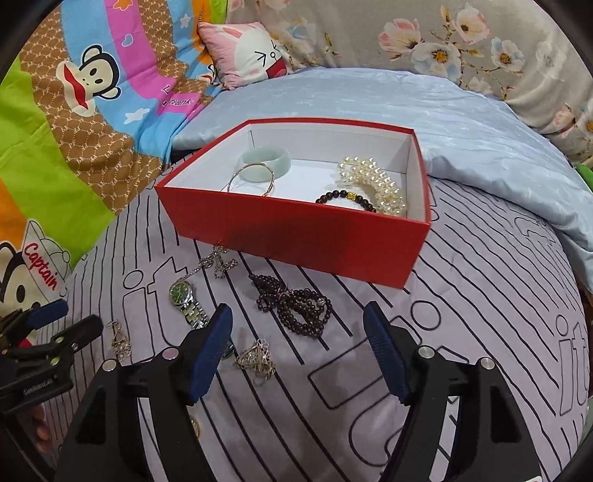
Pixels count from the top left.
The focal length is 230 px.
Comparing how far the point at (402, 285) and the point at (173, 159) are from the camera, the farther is the point at (173, 159).
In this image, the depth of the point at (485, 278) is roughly 15 cm.
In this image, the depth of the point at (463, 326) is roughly 13 cm.
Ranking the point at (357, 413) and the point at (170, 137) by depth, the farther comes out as the point at (170, 137).
